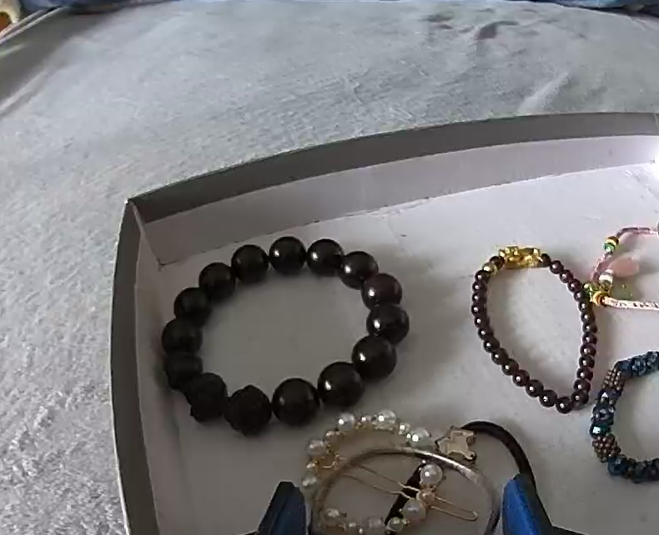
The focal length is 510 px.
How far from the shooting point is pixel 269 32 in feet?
1.610

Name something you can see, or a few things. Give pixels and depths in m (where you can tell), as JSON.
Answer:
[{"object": "pearl hoop clip", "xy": [372, 526]}, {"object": "black bead bracelet", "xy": [216, 278]}, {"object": "dark red bracelet", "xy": [586, 333]}, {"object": "shallow grey tray", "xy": [139, 401], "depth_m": 0.135}]

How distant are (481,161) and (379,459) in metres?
0.155

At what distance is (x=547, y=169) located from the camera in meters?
0.248

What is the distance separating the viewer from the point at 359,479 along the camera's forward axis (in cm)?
13.5

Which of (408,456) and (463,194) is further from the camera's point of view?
(463,194)

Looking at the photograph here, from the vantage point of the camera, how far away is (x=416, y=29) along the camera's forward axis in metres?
0.474

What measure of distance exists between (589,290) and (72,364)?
204 mm

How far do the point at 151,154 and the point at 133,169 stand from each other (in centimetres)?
1.8

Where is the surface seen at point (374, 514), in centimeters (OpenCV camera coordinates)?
(1.1, 6.6, 12.7)

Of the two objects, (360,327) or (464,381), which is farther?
(360,327)

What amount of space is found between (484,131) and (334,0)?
0.532 metres

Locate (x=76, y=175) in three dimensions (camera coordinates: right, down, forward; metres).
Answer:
(-0.160, -0.064, 0.295)

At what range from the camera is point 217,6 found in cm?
64.9

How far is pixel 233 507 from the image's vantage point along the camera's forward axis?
132 mm

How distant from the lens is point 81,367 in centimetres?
17.8

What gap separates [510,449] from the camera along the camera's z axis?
139mm

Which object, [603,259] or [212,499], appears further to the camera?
[603,259]
